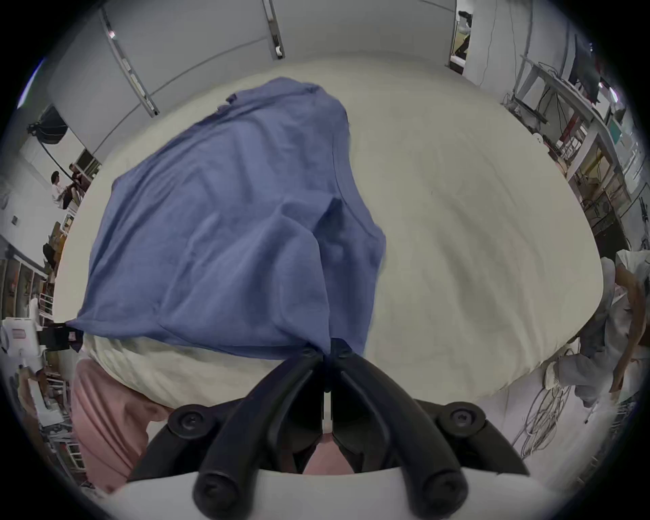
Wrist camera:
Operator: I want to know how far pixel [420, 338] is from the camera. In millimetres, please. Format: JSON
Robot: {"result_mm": 140}
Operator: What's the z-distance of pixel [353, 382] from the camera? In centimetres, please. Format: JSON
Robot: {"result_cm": 6.7}
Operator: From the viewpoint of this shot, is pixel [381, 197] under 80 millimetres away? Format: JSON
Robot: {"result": false}
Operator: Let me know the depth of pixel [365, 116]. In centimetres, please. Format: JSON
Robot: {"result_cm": 24.7}
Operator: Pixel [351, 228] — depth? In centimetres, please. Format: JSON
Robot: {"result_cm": 17.3}
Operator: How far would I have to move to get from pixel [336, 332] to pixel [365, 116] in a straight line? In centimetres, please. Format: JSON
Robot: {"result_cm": 30.8}
